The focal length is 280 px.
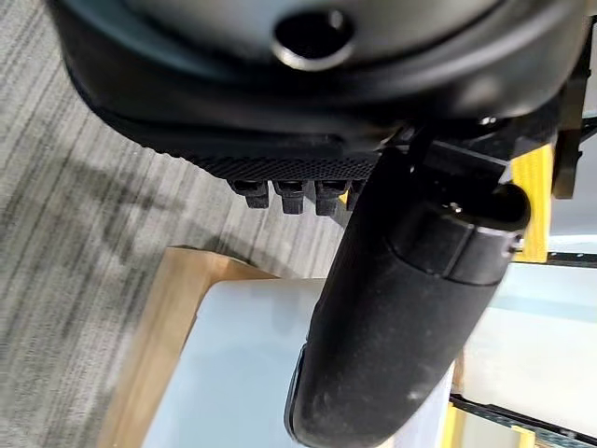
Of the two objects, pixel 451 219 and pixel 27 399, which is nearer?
pixel 451 219

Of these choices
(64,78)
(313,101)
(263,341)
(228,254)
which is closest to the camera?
(313,101)

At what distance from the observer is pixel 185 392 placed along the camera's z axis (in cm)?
37.9

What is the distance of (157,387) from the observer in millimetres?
430

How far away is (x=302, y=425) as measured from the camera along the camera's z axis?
0.077 meters

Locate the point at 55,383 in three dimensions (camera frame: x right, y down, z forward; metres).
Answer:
(-0.407, 0.233, 0.442)

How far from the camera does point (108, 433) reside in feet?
1.520

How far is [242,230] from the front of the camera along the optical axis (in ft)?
2.239

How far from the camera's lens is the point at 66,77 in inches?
17.27

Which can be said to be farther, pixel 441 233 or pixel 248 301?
pixel 248 301

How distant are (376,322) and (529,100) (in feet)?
0.177

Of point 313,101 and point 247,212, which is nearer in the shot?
point 313,101

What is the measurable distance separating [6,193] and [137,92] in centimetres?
53.0

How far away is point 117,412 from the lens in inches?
18.49

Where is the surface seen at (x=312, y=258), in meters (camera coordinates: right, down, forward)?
(0.002, 0.069, 0.881)

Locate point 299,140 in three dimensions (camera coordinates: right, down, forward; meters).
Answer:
(-0.003, -0.021, 0.062)

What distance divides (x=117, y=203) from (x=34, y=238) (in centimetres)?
12.1

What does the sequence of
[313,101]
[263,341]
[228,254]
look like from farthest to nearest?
[228,254], [263,341], [313,101]

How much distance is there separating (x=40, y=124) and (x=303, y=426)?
1.879ft

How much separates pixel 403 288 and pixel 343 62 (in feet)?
0.149

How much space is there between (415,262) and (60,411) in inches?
25.13

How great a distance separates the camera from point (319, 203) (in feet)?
0.492

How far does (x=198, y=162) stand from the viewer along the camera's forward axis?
0.078 m
